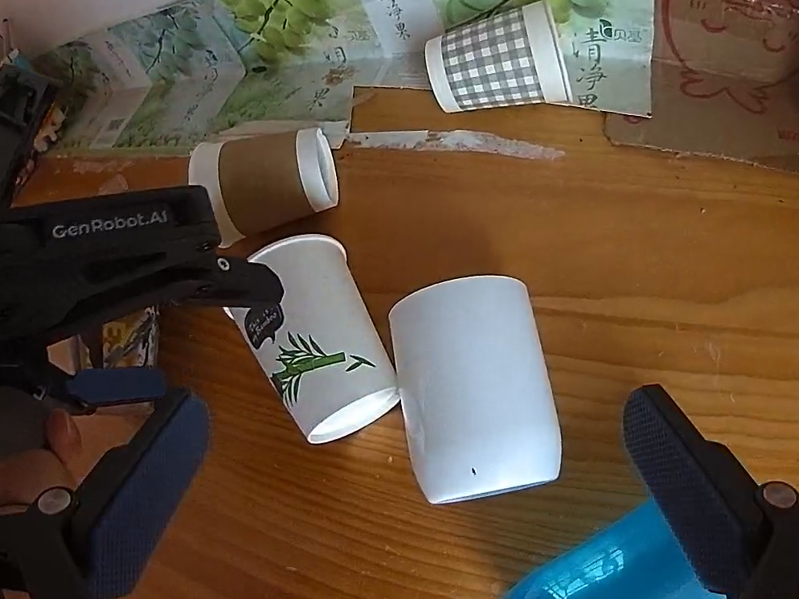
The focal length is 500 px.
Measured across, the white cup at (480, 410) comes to 0.06 m.
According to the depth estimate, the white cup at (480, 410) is 0.18 m from the camera.
